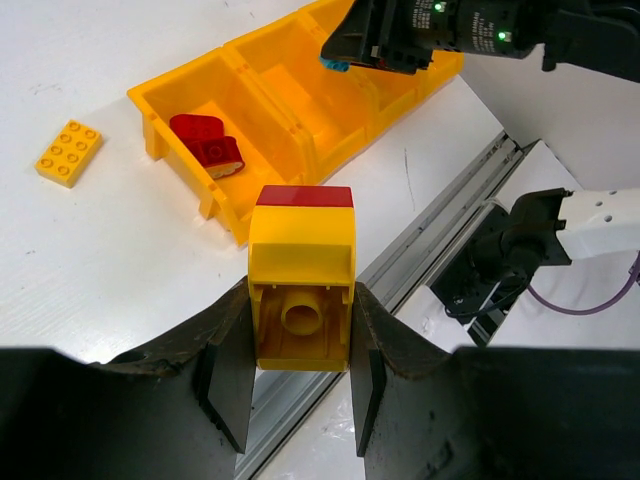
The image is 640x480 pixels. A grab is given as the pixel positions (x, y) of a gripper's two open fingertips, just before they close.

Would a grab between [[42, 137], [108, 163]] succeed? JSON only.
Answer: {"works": true}

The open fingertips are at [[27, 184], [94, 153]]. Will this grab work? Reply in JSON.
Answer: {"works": false, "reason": "finger_hits_object"}

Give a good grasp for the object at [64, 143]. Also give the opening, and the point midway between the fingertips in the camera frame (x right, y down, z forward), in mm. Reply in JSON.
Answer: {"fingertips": [[44, 143], [97, 168]], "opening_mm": 55, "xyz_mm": [-257, -90, 402]}

